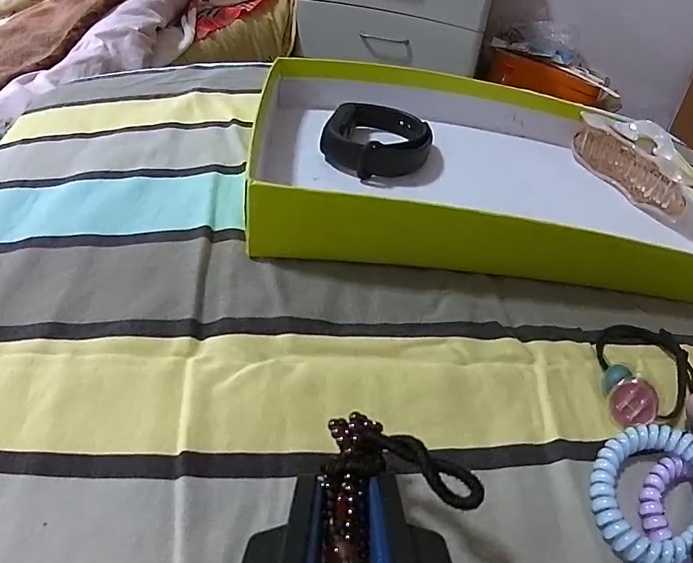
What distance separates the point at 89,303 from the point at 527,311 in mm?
171

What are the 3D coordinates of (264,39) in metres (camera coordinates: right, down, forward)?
(-0.160, -0.495, 0.912)

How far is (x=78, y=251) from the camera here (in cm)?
18.8

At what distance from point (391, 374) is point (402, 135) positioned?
0.541ft

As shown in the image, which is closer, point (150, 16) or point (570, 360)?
point (570, 360)

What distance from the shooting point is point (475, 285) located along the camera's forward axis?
19.9 centimetres

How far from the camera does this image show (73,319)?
162 millimetres

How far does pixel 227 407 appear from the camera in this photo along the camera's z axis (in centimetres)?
14.5

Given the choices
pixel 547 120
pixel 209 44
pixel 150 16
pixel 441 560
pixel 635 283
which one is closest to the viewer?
pixel 441 560

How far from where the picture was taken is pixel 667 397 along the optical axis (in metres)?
0.171

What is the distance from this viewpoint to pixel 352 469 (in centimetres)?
11.7

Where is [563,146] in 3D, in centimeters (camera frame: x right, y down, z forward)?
(15.0, -9.9, 31.7)

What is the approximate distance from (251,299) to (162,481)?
2.94 inches

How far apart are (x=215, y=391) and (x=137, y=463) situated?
34mm

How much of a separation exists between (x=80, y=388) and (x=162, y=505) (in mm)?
50

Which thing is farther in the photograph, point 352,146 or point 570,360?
point 352,146

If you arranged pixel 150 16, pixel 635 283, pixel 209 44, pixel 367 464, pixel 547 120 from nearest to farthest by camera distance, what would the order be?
pixel 367 464
pixel 635 283
pixel 547 120
pixel 150 16
pixel 209 44

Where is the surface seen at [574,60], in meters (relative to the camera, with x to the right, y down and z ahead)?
(0.621, -0.637, 1.184)

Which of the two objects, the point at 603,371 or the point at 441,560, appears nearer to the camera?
the point at 441,560

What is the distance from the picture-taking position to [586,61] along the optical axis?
48.27 inches

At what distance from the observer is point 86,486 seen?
0.392 feet

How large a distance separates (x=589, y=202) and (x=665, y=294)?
76mm

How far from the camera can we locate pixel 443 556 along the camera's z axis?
0.269 ft
